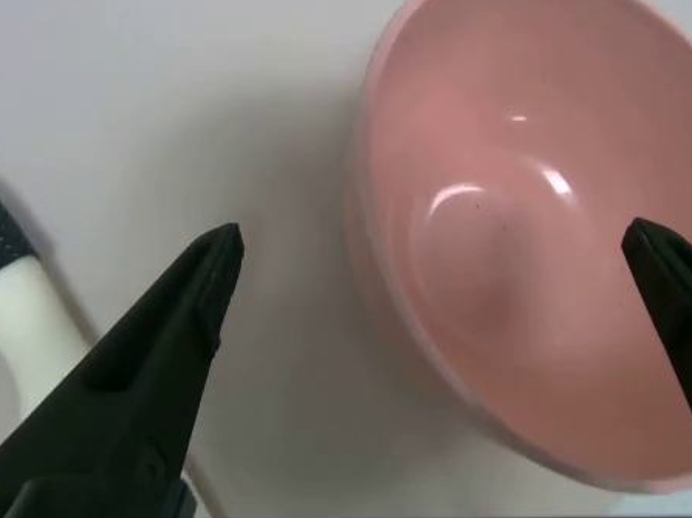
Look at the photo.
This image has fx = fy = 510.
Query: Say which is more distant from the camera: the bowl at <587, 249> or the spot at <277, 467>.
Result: bowl at <587, 249>
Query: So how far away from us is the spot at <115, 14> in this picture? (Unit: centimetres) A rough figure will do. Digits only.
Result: 19
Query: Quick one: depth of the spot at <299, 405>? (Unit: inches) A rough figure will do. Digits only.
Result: 7
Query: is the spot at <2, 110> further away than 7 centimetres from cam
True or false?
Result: True.
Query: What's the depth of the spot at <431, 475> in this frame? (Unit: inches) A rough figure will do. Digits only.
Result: 7
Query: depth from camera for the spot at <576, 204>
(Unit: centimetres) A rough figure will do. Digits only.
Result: 20
